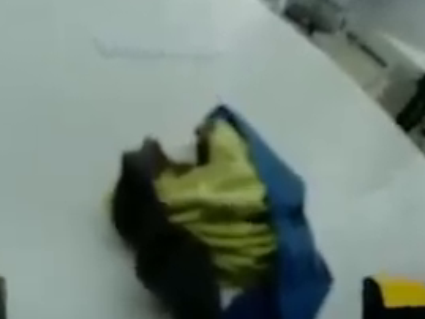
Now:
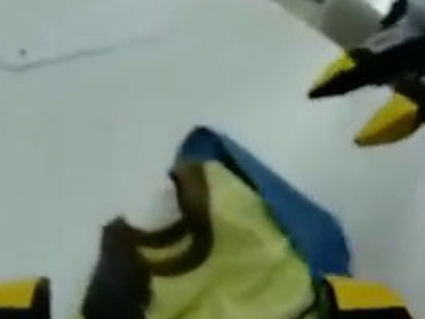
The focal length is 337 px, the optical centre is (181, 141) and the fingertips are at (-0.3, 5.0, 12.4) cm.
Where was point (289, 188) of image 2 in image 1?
[273, 153]
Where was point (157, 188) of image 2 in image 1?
[186, 142]
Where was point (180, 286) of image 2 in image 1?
[179, 181]
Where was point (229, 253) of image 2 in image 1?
[214, 163]
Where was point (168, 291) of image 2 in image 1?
[172, 179]
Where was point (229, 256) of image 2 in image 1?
[214, 165]
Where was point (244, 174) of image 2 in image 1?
[241, 132]
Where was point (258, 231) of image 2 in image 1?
[236, 156]
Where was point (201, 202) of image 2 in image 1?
[207, 138]
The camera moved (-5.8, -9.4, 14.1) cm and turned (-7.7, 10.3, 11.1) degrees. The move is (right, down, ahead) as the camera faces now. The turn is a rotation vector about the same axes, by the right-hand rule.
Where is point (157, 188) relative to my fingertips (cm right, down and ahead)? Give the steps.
Same point in image 1: (186, 142)
Lens distortion: small
Corrected for the turn = (186, 142) rotated by (7.7, -10.3, -11.1) degrees = (121, 101)
Disparity in y = 101 - 188 = -87 px
Pixels from centre = 101 - 141 = -40 px
Depth = (focal length * move down - pixels from centre * move ahead) / disparity = (337 * (-9.4) - (-40) * 14.1) / (-87) = (-3167.8 - (-564)) / (-87) = -2603.8 / (-87) = 29.9 cm
Right of the camera = (x - centre x) * depth / focal length = (157 - 181) * 29.9 / 337 = -2.1 cm
Down from the camera = (y - centre y) * depth / focal length = (188 - 141) * 29.9 / 337 = 4.2 cm
From the fingertips = (right, down, depth) - fingertips = (-2.1, 4.2, 29.9) - (-0.3, 5.0, 12.4) = (-1.8, -0.8, 17.5) cm
Between the fingers? no
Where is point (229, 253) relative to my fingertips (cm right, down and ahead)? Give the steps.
Same point in image 1: (214, 163)
Lens distortion: small
Corrected for the turn = (214, 163) rotated by (7.7, -10.3, -11.1) degrees = (153, 117)
Disparity in y = 117 - 253 = -136 px
Pixels from centre = 117 - 141 = -24 px
Depth = (focal length * move down - pixels from centre * move ahead) / disparity = (337 * (-9.4) - (-24) * 14.1) / (-136) = (-3167.8 - (-338.4)) / (-136) = -2829.4 / (-136) = 20.8 cm
Right of the camera: about 3.1 cm
Down from the camera: about 7.3 cm
From the fingertips = (right, down, depth) - fingertips = (3.1, 7.3, 20.8) - (-0.3, 5.0, 12.4) = (3.4, 2.3, 8.4) cm
Between the fingers? no
